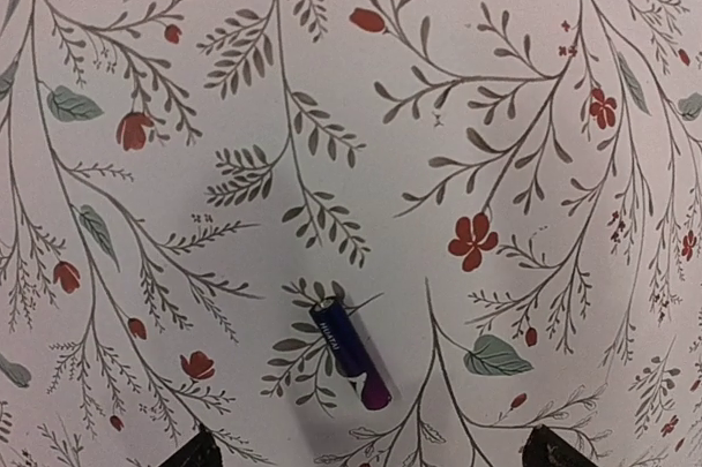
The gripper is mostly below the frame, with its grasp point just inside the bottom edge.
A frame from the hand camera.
the battery near (330,315) lateral side vs the fingertips: Left
